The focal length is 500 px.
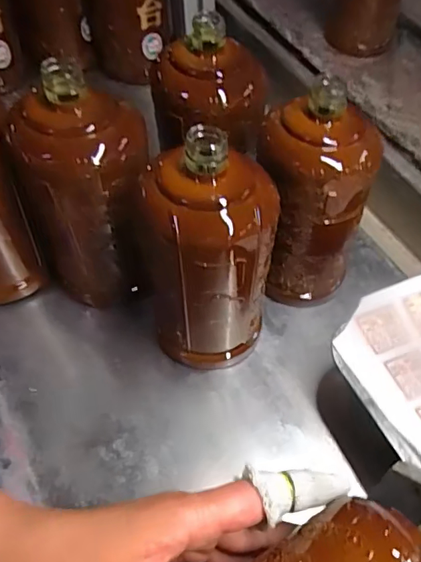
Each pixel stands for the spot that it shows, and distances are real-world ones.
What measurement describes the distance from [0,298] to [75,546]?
29.7cm

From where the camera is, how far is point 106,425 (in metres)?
0.376

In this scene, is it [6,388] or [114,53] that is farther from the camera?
[114,53]

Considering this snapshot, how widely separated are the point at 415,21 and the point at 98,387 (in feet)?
2.116

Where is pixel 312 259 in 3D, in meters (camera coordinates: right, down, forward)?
(0.087, -0.014, 0.416)

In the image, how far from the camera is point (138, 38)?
65.6 cm

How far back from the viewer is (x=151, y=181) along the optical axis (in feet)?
1.113

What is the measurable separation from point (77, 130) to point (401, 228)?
0.353 m

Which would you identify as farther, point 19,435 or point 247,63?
point 247,63

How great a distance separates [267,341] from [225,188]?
0.161 metres

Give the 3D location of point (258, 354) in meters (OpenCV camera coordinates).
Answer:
(0.042, 0.066, 0.421)

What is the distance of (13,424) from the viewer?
1.233 ft

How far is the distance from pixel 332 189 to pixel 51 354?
267mm

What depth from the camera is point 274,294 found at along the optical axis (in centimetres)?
45.3

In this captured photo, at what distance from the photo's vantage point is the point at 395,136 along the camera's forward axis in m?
0.579

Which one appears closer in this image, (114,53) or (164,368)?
(164,368)

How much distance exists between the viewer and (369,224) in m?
0.565

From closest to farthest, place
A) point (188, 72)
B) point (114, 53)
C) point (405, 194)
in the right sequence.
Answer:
1. point (188, 72)
2. point (405, 194)
3. point (114, 53)

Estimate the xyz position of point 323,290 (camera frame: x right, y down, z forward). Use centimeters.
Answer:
(10.4, 1.2, 44.7)

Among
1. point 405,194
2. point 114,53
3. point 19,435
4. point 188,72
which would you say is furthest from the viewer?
point 114,53

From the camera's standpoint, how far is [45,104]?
1.191ft

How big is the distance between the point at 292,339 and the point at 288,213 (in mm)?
115

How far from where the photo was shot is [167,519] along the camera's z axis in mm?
207
